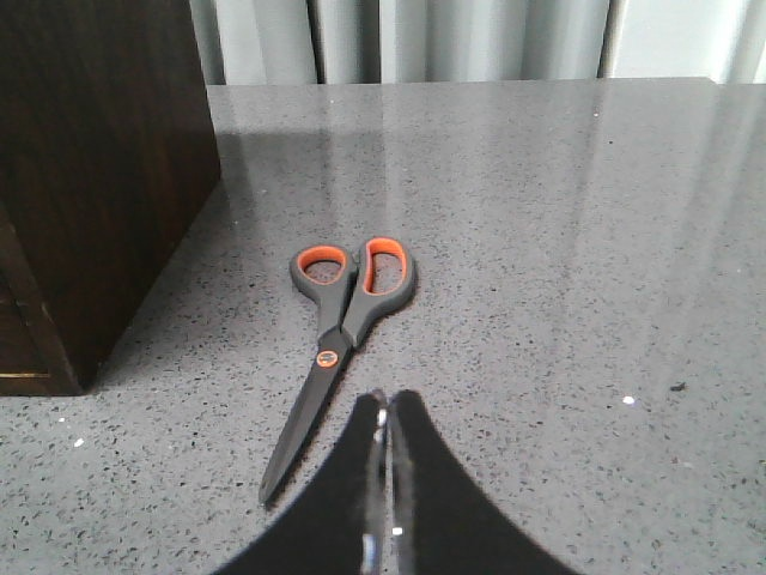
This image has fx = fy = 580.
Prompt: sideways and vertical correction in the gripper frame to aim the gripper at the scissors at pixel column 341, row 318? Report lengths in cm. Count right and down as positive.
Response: -2.3, 6.5

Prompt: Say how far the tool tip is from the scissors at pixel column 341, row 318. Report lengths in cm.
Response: 20.9

